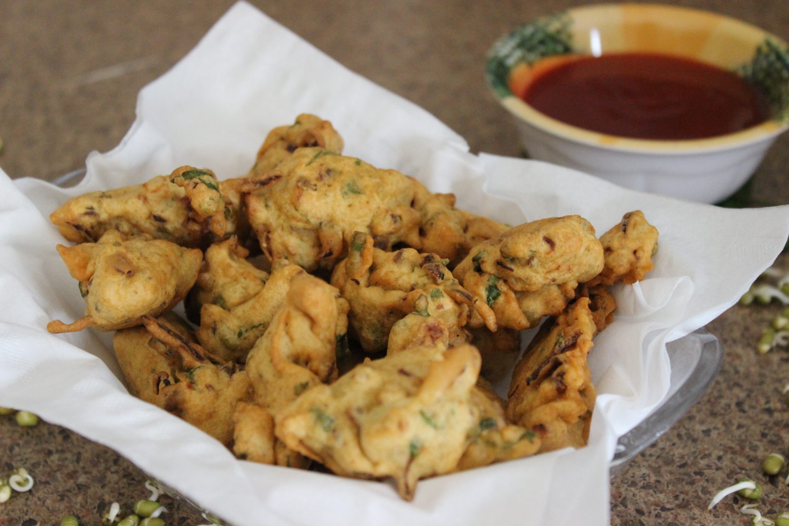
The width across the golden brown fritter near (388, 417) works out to 4.7 cm.
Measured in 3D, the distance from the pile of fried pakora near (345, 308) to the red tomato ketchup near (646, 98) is 18.4 cm.
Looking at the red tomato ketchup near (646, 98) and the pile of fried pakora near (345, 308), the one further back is the red tomato ketchup.
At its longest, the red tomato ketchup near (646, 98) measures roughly 9.4 cm.
